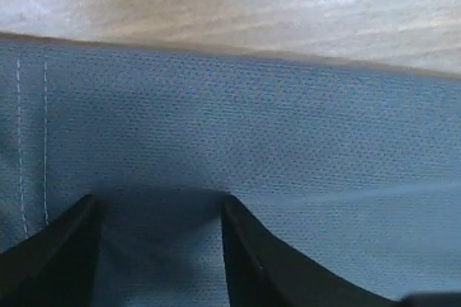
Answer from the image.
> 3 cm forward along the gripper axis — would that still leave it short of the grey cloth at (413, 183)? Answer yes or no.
No
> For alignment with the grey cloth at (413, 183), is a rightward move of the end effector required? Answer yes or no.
Yes
